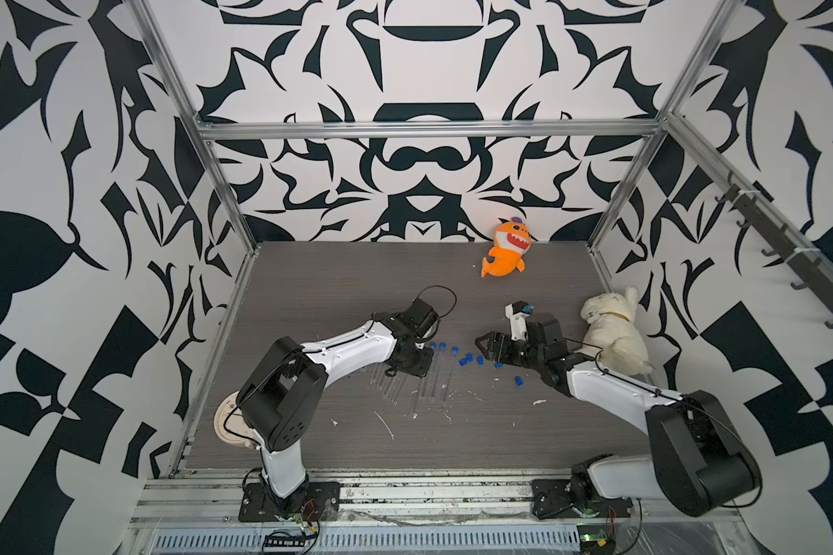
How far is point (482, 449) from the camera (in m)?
0.821
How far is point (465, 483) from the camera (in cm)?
78.6
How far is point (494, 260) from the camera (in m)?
1.145
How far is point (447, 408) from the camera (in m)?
0.882
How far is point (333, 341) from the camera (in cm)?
55.0
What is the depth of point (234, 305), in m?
1.143
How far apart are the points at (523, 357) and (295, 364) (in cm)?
48.3
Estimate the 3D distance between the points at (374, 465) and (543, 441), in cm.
38.6
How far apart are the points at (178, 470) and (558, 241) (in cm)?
128.2
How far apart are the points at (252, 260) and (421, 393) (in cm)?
74.9
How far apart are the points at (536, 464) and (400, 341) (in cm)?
44.9
